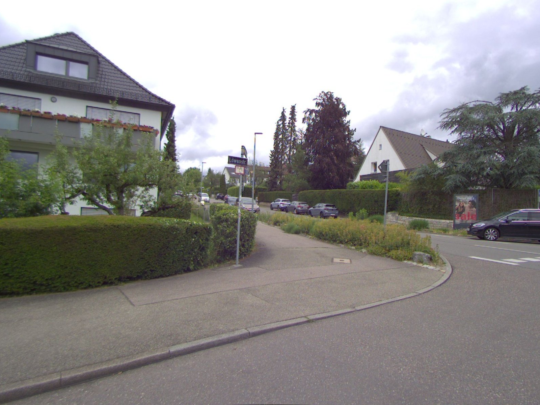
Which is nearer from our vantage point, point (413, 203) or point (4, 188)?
point (4, 188)

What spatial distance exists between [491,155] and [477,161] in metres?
0.95

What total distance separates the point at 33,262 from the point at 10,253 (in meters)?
0.36

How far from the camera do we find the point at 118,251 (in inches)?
253

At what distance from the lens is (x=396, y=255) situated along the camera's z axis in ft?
32.0

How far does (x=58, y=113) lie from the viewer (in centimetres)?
1678

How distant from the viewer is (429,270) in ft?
26.0

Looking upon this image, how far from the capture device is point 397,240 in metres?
10.5

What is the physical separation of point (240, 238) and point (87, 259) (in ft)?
13.3

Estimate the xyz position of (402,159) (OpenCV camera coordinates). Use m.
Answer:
(15.75, -4.95, 39.39)

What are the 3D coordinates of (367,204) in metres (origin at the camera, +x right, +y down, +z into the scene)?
(8.92, 0.20, 30.28)

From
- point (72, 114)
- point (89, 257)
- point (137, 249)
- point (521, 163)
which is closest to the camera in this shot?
point (89, 257)

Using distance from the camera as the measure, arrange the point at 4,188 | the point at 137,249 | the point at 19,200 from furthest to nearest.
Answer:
the point at 4,188 > the point at 19,200 > the point at 137,249

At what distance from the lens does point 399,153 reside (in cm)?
4000

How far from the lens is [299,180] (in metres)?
54.9

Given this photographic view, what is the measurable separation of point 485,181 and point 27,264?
92.7 feet

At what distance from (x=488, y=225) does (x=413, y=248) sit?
995 centimetres

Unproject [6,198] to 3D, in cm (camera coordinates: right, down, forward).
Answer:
(-591, -8, 753)

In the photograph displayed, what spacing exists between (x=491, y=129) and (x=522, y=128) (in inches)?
153

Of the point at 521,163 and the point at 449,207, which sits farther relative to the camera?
the point at 449,207

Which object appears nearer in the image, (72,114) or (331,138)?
(72,114)

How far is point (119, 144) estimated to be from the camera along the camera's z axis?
10.5m

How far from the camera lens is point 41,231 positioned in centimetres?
568
